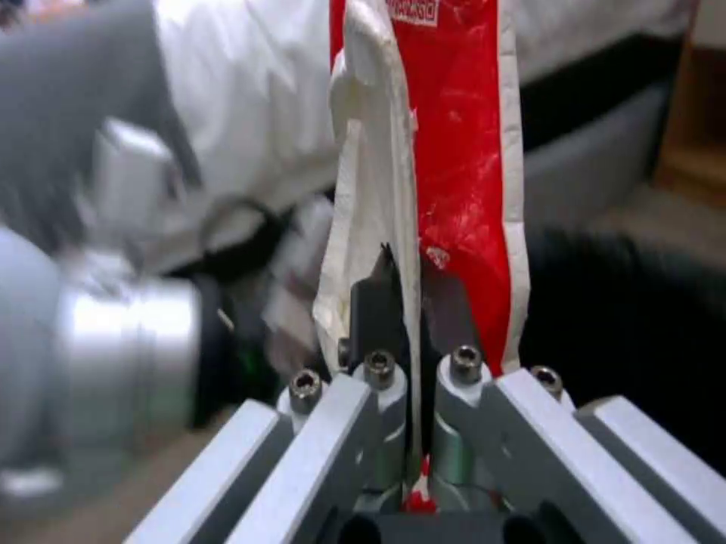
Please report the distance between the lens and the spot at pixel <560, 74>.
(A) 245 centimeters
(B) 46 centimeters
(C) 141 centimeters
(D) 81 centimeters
(D)
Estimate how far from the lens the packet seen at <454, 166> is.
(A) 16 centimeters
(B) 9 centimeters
(A)
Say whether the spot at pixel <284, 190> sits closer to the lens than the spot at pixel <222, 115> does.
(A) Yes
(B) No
(B)
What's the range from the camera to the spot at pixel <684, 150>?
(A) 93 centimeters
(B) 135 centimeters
(A)
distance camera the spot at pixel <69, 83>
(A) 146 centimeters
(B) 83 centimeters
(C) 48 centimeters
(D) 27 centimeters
(C)
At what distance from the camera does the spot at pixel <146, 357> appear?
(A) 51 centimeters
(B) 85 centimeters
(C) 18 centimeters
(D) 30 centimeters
(C)
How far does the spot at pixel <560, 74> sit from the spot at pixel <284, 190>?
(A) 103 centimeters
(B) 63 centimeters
(B)
